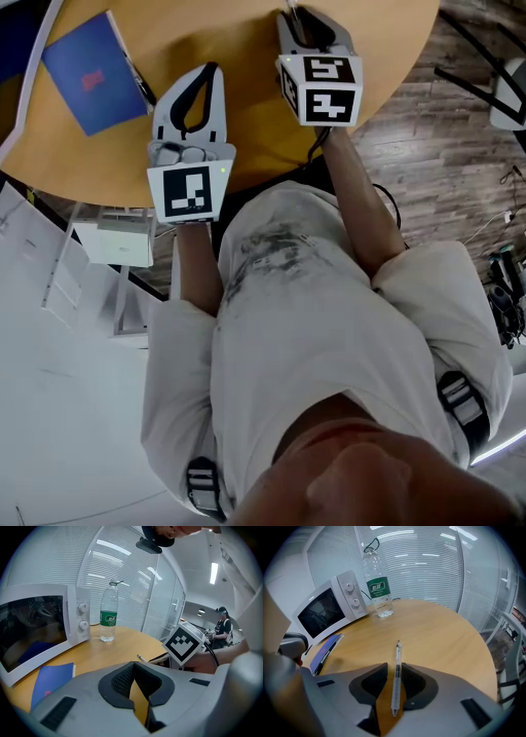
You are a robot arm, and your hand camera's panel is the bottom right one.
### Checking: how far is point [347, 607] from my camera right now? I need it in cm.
It's about 24.3 cm away.

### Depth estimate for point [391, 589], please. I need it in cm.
58.3 cm or so.

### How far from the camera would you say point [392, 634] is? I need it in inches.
Looks like 7.1 in.

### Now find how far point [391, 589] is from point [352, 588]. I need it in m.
Approximately 0.484 m.

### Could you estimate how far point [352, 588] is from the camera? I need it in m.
Roughly 0.210 m from the viewpoint.

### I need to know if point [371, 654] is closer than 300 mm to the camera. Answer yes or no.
yes

